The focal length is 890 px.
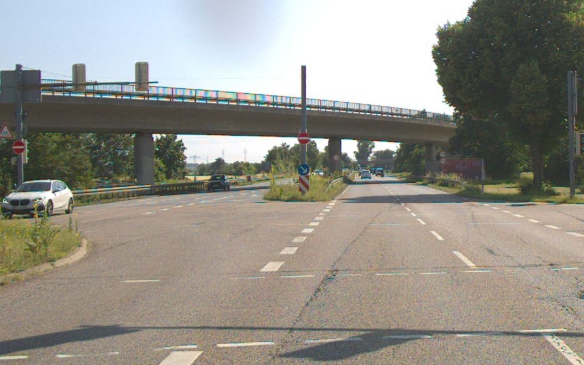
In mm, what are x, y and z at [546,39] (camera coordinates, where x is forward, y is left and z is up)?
(51436, -15004, 8063)

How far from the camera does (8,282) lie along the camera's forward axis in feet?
40.2

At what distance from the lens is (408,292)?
11243mm

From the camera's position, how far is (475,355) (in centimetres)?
741

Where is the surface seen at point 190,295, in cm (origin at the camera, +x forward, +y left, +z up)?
(1133, 125, -133)

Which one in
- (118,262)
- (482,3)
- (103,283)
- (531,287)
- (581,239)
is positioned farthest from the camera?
(482,3)

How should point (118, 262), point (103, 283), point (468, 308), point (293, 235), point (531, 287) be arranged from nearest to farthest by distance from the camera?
1. point (468, 308)
2. point (531, 287)
3. point (103, 283)
4. point (118, 262)
5. point (293, 235)

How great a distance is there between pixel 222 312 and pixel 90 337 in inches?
67.5

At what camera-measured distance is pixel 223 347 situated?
7867 mm

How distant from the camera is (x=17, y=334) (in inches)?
347

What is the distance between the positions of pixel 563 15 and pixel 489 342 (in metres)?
46.7

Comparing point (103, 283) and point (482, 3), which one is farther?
point (482, 3)

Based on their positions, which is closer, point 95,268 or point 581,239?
point 95,268

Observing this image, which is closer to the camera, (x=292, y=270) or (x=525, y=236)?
(x=292, y=270)

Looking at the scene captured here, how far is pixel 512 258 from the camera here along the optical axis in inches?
610

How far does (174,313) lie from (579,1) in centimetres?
4818

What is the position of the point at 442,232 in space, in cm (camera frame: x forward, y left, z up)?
(2198, -374, -120)

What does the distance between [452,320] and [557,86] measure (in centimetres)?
4539

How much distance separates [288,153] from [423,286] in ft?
109

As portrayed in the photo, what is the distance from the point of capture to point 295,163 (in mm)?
44821

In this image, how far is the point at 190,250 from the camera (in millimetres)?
17663

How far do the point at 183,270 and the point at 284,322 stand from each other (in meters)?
5.15

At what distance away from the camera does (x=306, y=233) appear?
2218 cm
